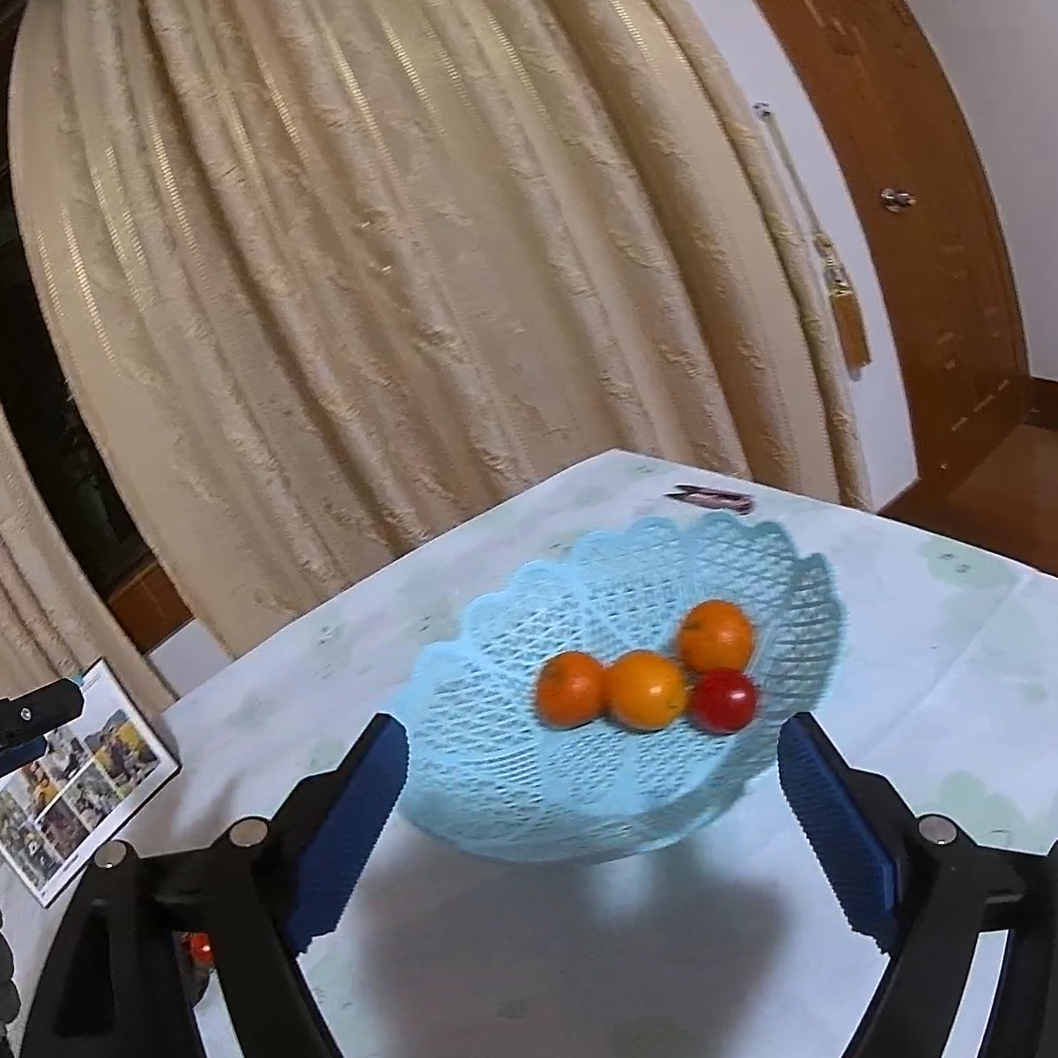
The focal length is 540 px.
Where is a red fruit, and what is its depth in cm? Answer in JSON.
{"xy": [722, 699], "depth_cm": 21.9}
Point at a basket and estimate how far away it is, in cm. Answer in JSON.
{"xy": [505, 776], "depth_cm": 24.9}
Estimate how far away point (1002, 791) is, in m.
0.143
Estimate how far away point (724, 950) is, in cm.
14.8
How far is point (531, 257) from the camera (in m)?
0.713
